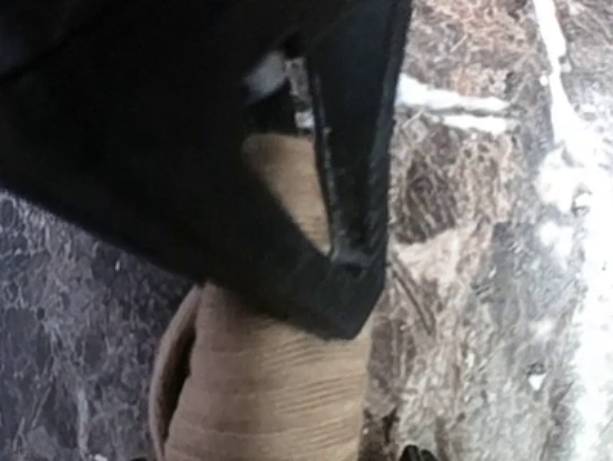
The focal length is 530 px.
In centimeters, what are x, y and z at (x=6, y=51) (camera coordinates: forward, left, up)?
(2.5, 1.7, 1.0)

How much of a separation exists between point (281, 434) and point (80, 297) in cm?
7.5

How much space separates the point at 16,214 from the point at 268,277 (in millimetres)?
111

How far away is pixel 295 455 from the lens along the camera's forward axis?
8.1 centimetres

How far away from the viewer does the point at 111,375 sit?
0.406ft

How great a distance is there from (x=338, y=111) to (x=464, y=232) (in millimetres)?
57

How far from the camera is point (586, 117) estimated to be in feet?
0.375

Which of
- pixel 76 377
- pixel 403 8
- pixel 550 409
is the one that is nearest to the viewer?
pixel 403 8

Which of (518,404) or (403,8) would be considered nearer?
(403,8)

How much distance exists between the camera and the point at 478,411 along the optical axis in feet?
0.353

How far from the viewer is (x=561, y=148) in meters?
0.114

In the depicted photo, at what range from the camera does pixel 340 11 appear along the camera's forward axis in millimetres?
52

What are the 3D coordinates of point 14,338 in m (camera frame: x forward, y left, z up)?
(0.131, 0.081, -0.032)

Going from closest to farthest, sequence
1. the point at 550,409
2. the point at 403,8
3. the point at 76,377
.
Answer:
the point at 403,8
the point at 550,409
the point at 76,377

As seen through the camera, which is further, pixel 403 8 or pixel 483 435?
pixel 483 435

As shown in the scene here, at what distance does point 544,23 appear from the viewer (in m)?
0.120

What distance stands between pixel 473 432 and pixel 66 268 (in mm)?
109

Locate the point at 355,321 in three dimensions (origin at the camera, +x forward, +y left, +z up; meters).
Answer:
(0.090, -0.009, -0.016)

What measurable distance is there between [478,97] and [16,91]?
0.113 metres

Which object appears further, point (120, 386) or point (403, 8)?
point (120, 386)

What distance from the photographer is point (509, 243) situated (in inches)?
4.44

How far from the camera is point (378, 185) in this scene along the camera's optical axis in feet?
0.267
